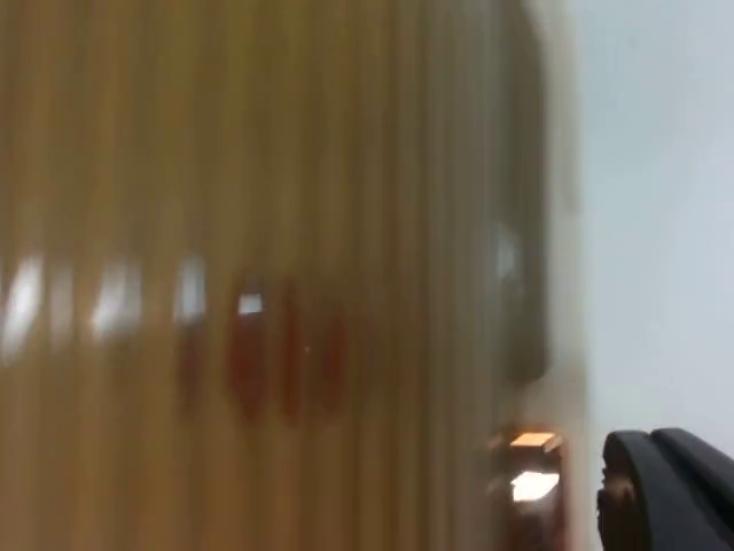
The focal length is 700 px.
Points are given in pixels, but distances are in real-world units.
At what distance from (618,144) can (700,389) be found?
10.5 centimetres

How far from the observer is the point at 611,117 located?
29.6 cm

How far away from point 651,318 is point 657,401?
33 mm

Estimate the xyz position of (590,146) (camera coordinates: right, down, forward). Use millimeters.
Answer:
(92, -60, 298)

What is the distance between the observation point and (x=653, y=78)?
292 mm

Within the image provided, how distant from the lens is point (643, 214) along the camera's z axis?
290mm

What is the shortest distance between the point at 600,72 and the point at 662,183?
0.054 m

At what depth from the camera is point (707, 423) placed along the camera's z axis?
27.9 centimetres

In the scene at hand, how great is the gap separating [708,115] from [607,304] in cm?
8.5

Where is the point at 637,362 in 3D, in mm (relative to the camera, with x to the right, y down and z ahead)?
(108, 30, 287)

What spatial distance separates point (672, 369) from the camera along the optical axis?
0.930 feet

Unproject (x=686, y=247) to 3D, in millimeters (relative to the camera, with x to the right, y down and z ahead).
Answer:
(126, -16, 285)

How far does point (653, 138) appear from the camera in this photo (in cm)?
29.1

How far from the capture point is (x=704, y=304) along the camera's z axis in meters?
0.281

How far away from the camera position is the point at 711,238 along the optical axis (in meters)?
0.282

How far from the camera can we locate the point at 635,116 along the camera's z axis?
0.962 feet
